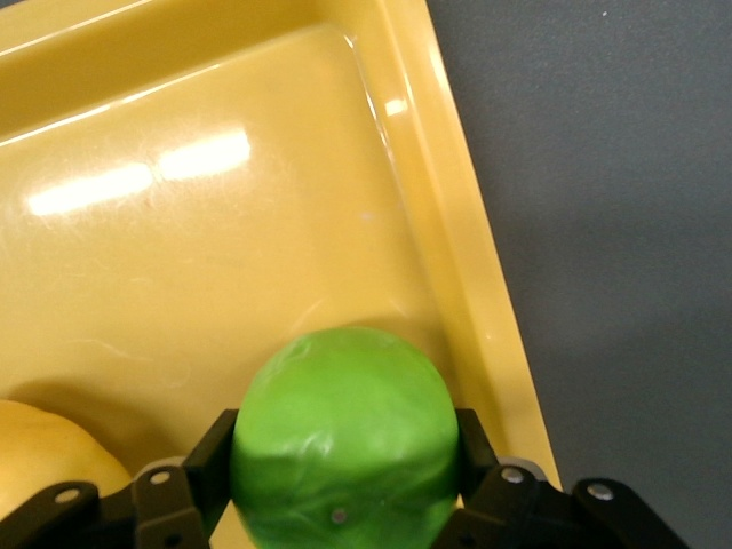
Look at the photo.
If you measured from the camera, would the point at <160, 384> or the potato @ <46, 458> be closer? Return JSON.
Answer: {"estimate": "potato @ <46, 458>"}
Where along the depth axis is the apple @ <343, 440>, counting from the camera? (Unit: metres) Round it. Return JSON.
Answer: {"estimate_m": 0.11}
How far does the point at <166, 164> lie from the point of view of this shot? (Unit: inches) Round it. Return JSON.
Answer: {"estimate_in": 7}
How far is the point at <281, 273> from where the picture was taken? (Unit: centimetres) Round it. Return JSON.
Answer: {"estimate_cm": 17}
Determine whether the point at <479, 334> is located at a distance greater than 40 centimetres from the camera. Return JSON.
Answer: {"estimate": false}
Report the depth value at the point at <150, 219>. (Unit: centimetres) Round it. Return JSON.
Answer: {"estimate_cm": 17}
